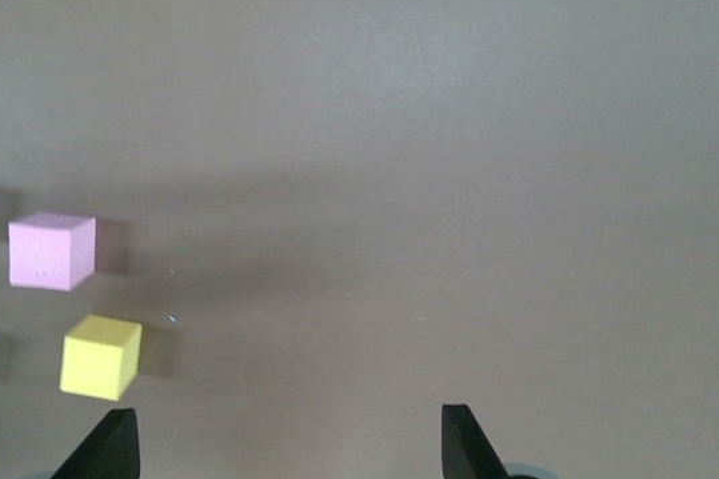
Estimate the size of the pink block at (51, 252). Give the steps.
True size ~ 8.0 cm
Endpoints: (50, 288), (53, 213)
Size in pixels = sqrt((53 - 50)**2 + (288 - 213)**2) = 75 px
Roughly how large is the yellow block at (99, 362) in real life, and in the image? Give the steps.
True size ~ 8.4 cm
Endpoints: (93, 397), (107, 318)
Size in pixels = sqrt((107 - 93)**2 + (397 - 318)**2) = 80 px
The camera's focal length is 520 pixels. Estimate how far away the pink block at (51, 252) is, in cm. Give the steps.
Depth = focal length * true size / size in pixels = 520 * 8.0 / 75 = 55.5 cm
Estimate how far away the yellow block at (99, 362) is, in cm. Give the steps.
Depth = focal length * true size / size in pixels = 520 * 8.4 / 80 = 54.6 cm
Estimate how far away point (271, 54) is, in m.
0.52
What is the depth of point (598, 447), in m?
0.62
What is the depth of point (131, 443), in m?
0.15
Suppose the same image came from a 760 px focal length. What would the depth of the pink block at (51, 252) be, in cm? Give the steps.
Depth = focal length * true size / size in pixels = 760 * 8.0 / 75 = 81.1 cm
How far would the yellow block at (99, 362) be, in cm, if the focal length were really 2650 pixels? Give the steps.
Depth = focal length * true size / size in pixels = 2650 * 8.4 / 80 = 278.2 cm
